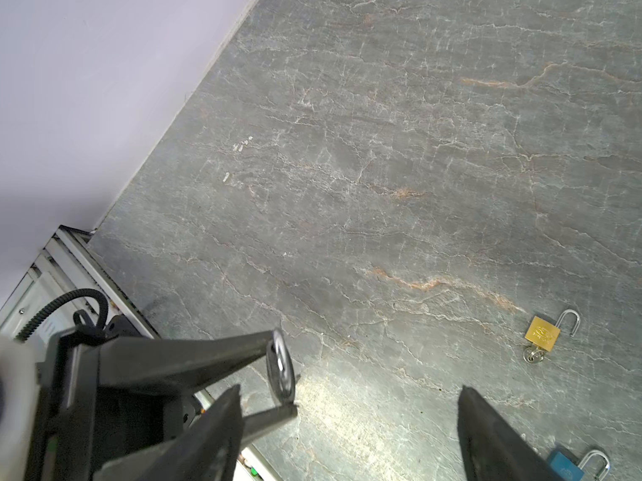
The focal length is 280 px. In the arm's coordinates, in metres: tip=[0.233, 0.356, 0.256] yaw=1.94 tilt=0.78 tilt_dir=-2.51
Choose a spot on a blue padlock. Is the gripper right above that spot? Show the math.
Blue padlock: at (567, 466)
Spot straight below the gripper: (399, 350)
Offset right in the image ≈ 0.145 m
Offset up in the image ≈ -0.093 m
Image right, in the arm's axes = (cos(yaw), sin(yaw)) = (cos(1.94), sin(1.94)) = (-0.361, 0.933)
Image up, in the arm's axes = (-sin(yaw), cos(yaw)) = (-0.933, -0.361)
Move = offset right × image right + offset up × image up = 0.145 × (-0.361, 0.933) + (-0.093) × (-0.933, -0.361) = (0.034, 0.169) m
New position = tip + move = (0.233, 0.356) + (0.034, 0.169) = (0.267, 0.525) m
Length of the move = √(0.034² + 0.169²) = 0.172 m
Lined up (within 0.02 m)? 0.172 ≥ 0.02, so no
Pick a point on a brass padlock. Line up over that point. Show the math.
Brass padlock: at (542, 333)
Spot straight below the gripper: (399, 350)
Offset right in the image ≈ 0.144 m
Offset up in the image ≈ 0.016 m
Image right, in the arm's axes = (cos(yaw), sin(yaw)) = (cos(1.94), sin(1.94)) = (-0.361, 0.933)
Image up, in the arm's axes = (-sin(yaw), cos(yaw)) = (-0.933, -0.361)
Move = offset right × image right + offset up × image up = 0.144 × (-0.361, 0.933) + 0.016 × (-0.933, -0.361) = (-0.067, 0.129) m
New position = tip + move = (0.233, 0.356) + (-0.067, 0.129) = (0.166, 0.485) m
Length of the move = √((-0.067)² + 0.129²) = 0.145 m
Lined up before moving (within 0.02 m)? 0.145 ≥ 0.02, so no
